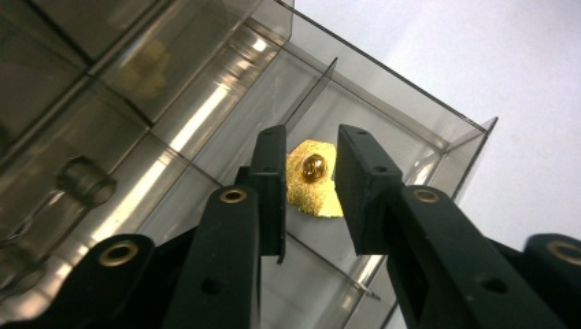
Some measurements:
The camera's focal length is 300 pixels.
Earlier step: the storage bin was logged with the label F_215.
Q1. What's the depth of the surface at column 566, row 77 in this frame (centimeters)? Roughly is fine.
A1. 15cm.

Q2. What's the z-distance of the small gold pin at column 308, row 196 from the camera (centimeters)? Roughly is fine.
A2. 13cm.

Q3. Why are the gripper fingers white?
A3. They aren't white; they're black.

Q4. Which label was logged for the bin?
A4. F_215

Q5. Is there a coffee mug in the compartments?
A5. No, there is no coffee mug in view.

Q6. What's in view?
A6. A black two-fingered gripper, a small gold object with a round bead, clear and smoky plastic compartments, and a pale surface.

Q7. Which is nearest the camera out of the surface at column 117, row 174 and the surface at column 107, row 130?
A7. The surface at column 107, row 130.

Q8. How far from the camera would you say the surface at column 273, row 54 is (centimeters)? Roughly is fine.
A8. 15cm.

